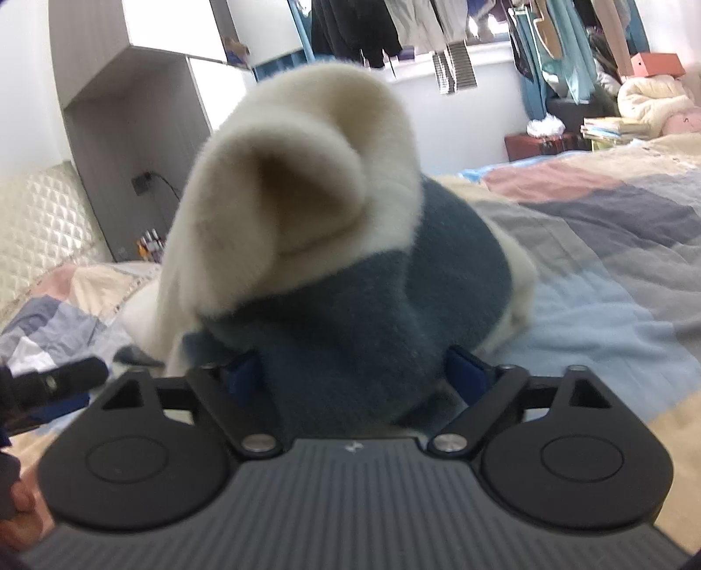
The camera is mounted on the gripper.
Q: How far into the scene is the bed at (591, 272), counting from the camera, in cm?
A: The distance from the camera to the bed at (591, 272) is 21.4 cm.
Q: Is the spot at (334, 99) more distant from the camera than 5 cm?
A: yes
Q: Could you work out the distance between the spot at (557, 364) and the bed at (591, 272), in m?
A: The bed at (591, 272) lies at a distance from the spot at (557, 364) of about 0.106 m.
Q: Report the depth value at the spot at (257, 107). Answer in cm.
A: The spot at (257, 107) has a depth from the camera of 10.0 cm.
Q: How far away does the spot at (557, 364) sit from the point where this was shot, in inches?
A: The spot at (557, 364) is at a depth of 6.3 in.
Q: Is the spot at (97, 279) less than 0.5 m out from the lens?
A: no
